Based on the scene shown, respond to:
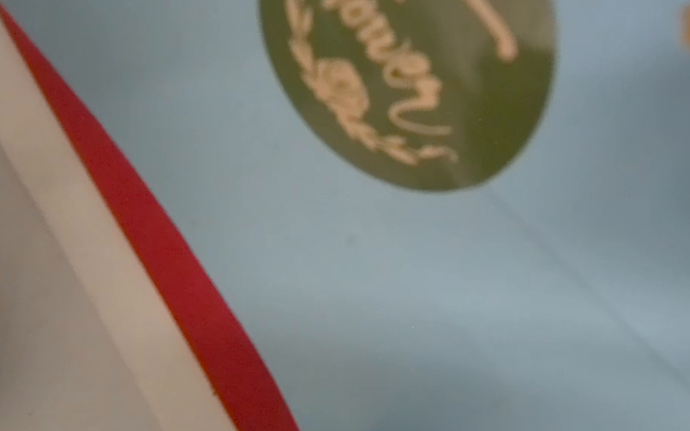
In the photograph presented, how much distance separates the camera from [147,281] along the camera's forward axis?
92 millimetres

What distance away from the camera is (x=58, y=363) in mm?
94

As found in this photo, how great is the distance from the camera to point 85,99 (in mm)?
87

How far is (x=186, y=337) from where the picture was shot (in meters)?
0.093

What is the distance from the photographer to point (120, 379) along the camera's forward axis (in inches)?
3.70

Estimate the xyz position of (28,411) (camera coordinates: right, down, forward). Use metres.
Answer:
(-0.057, 0.033, 0.095)

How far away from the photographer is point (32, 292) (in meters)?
0.092

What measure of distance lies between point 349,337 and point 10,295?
0.196ft

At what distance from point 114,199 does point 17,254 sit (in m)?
0.019

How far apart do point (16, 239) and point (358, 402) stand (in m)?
0.066

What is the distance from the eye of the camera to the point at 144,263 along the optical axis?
0.091 metres

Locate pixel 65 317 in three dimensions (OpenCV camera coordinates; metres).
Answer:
(-0.049, 0.017, 0.093)

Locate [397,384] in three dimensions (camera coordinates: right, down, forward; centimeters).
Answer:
(1.0, 2.9, 9.2)

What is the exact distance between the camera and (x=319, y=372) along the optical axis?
9.3cm

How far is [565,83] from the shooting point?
2.56 inches
